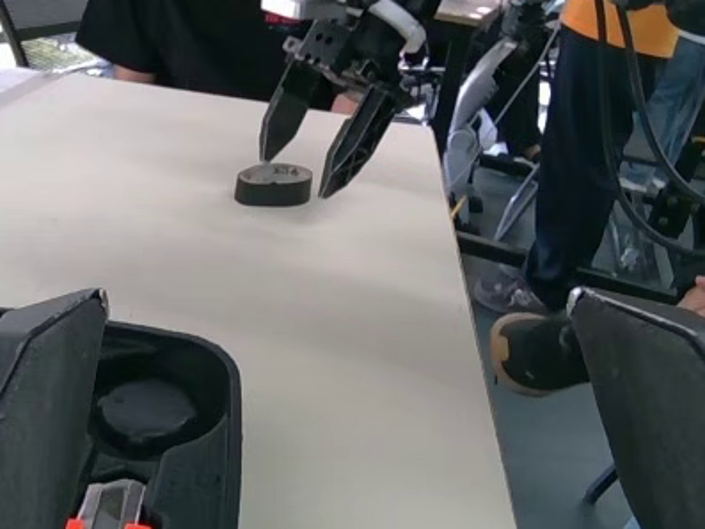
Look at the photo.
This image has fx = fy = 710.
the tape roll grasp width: 0.05 meters.
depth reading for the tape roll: 0.48 meters.
